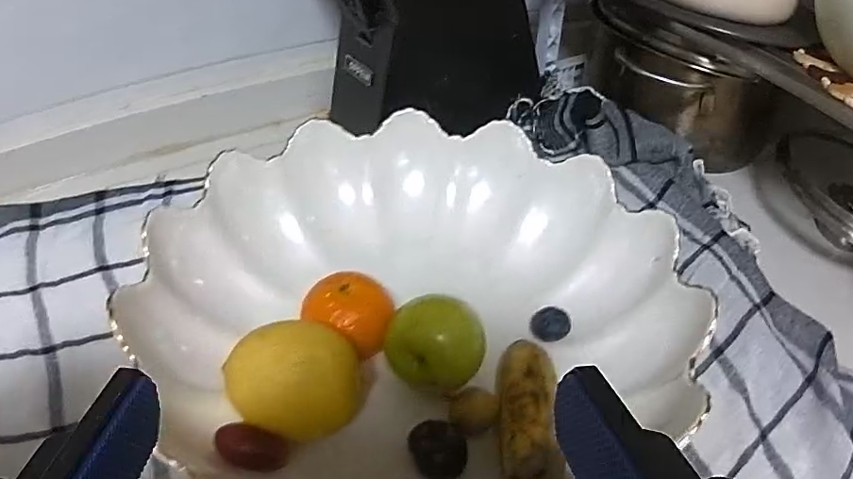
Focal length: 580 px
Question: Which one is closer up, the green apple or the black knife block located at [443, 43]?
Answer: The green apple is nearer the lens.

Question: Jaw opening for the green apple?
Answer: Around 4.7 centimetres, I'd say.

